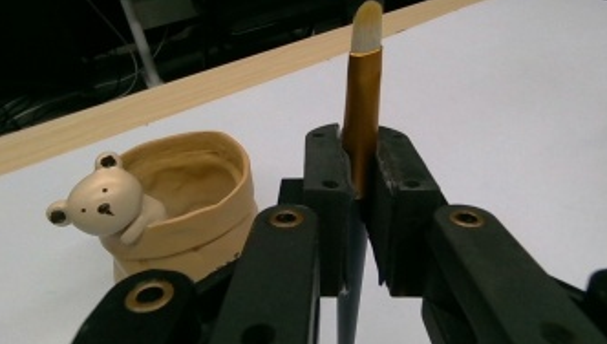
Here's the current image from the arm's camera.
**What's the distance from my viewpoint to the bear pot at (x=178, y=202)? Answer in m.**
roughly 0.243 m

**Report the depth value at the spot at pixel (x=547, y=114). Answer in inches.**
roughly 13.1 in

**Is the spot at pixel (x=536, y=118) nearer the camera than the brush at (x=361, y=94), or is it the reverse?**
the brush at (x=361, y=94)

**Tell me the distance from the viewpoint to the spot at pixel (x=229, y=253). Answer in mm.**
roughly 203 mm

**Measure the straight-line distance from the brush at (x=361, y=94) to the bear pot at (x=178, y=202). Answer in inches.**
roughly 7.0 in

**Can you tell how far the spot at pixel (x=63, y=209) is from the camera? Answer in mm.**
roughly 161 mm

